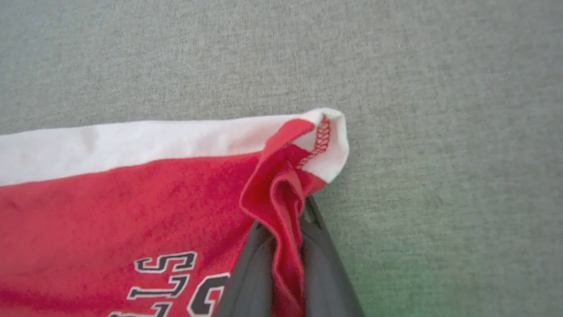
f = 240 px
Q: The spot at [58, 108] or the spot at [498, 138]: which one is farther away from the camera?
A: The spot at [58, 108].
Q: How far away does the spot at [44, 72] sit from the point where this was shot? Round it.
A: About 16 cm.
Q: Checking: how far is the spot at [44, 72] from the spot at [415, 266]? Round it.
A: About 25 cm.
